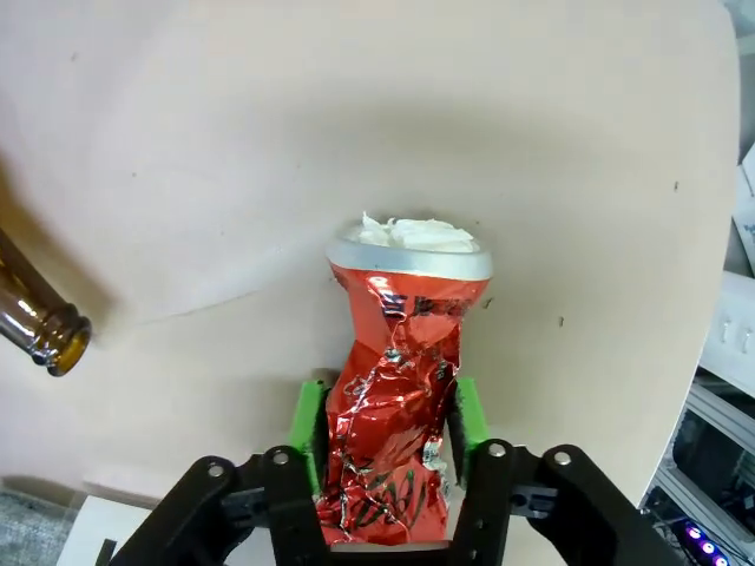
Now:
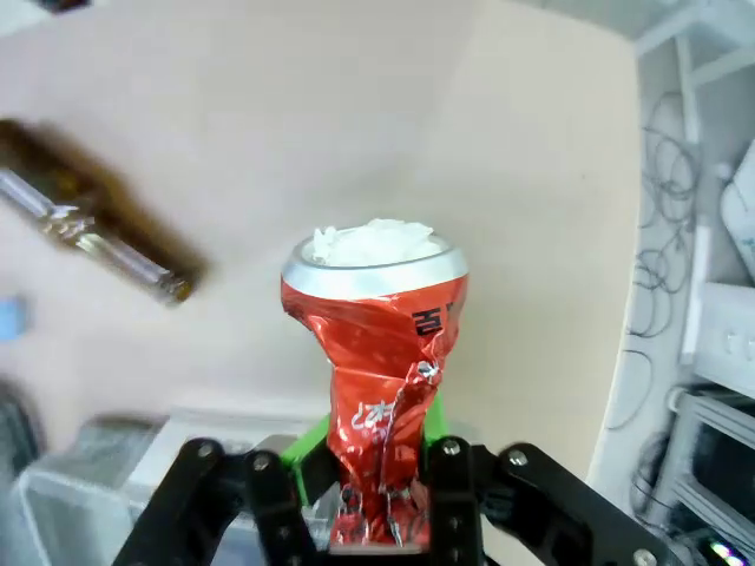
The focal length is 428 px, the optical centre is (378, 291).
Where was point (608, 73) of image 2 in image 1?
[713, 48]
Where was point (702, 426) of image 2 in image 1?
[688, 413]
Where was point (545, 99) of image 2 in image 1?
[641, 69]
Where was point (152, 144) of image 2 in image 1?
[35, 113]
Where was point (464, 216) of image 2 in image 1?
[513, 241]
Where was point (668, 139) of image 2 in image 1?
hidden
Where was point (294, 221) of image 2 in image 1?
[237, 238]
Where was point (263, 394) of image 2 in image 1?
hidden
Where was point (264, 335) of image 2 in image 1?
[200, 404]
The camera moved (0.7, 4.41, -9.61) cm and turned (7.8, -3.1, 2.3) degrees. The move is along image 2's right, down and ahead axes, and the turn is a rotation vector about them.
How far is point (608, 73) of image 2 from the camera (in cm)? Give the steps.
Match in image 1: (713, 48)
Lens distortion: too large to triangulate
Estimated depth ≈ 23.6 cm
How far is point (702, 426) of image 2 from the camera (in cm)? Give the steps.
Match in image 1: (688, 413)
Lens distortion: too large to triangulate
Estimated depth ≈ 103.0 cm
